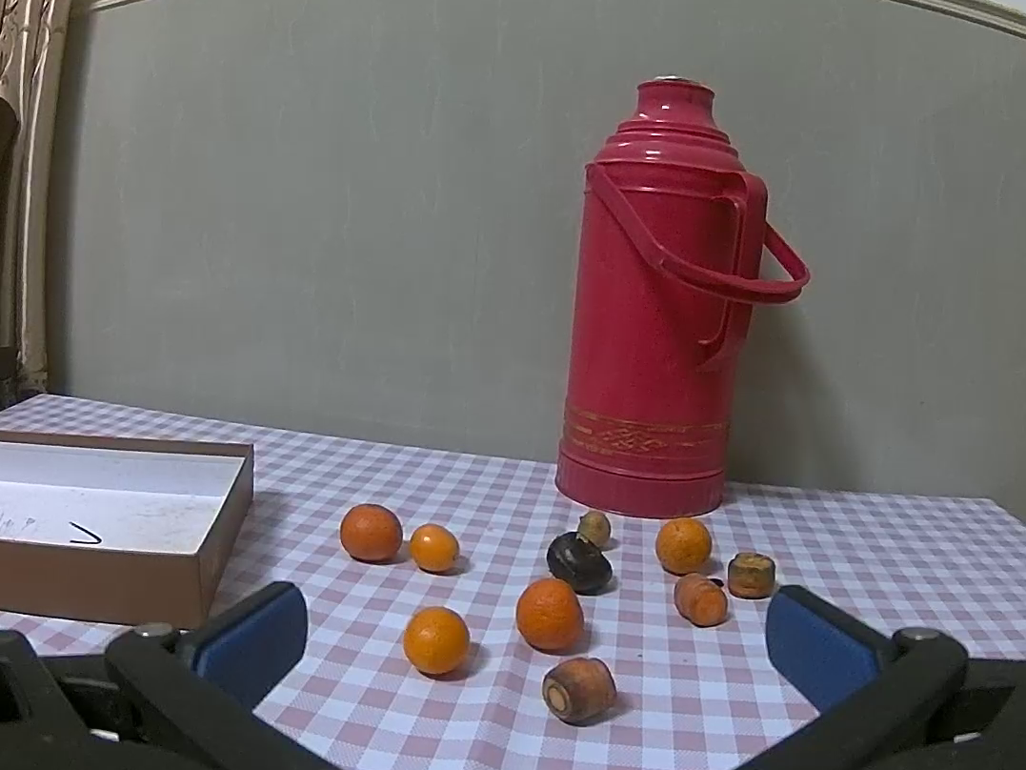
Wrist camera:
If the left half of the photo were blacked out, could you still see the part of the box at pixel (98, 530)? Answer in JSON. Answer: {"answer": "no"}
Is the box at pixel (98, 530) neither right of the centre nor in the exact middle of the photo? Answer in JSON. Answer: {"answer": "yes"}
